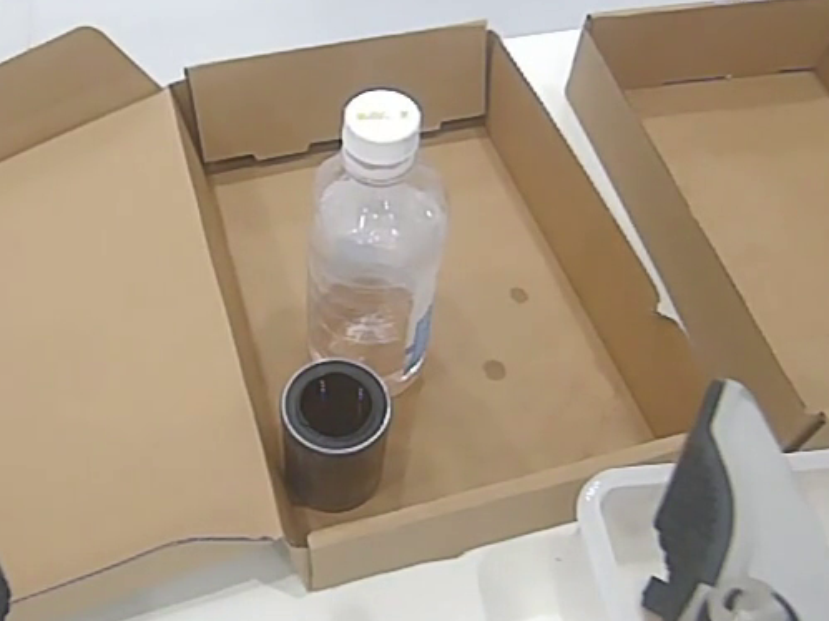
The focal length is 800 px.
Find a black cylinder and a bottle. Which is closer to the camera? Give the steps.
Black cylinder: at (338, 409), depth: about 38.3 cm
Bottle: at (381, 215), depth: about 33.2 cm
Comparison: 33.2 < 38.3
Closer to the camera: bottle
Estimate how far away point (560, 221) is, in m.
0.48
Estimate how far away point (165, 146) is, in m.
0.47
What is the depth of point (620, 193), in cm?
52.9
